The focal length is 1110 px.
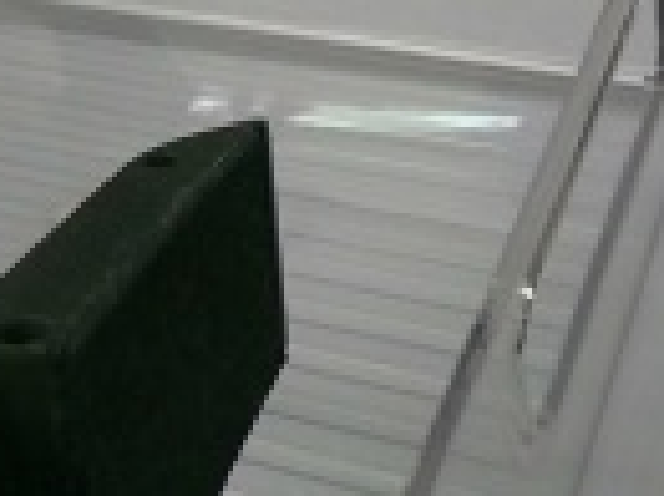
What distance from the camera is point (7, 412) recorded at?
0.238 feet

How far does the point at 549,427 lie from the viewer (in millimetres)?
201

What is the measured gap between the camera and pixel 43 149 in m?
0.289

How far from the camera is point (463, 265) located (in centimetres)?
23.0

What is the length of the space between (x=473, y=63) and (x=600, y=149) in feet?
0.150

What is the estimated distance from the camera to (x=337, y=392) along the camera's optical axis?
0.718 ft

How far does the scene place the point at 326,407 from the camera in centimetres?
21.7

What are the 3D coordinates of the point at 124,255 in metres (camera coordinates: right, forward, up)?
(-0.013, 0.081, 0.000)

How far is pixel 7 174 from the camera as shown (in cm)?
28.6

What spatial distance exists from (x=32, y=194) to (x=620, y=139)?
138mm

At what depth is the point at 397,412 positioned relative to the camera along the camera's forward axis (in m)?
0.213

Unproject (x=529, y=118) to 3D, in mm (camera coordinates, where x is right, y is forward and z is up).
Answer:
(46, 253, 30)

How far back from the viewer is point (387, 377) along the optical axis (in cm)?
21.8

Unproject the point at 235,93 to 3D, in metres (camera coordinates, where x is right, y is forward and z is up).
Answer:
(-0.023, 0.286, 0.039)
